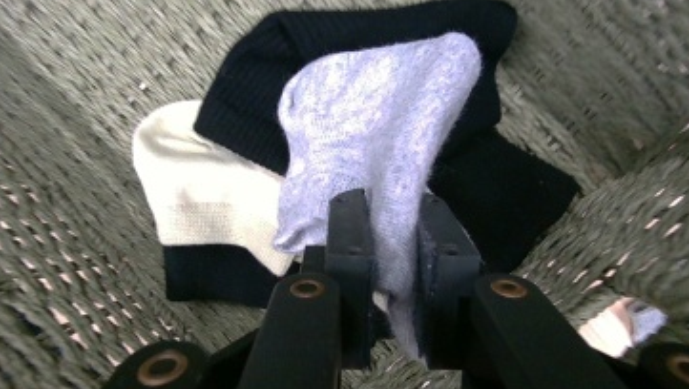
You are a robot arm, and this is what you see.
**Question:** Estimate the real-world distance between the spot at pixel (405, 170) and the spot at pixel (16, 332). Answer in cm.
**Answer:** 15.4 centimetres

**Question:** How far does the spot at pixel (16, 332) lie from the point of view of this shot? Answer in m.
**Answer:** 0.149 metres

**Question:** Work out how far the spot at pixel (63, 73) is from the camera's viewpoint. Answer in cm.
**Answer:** 21.3 centimetres

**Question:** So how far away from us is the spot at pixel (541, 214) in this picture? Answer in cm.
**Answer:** 18.5 centimetres

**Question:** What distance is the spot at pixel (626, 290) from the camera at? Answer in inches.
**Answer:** 4.9 inches

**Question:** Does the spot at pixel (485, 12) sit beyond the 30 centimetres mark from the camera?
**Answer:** nope

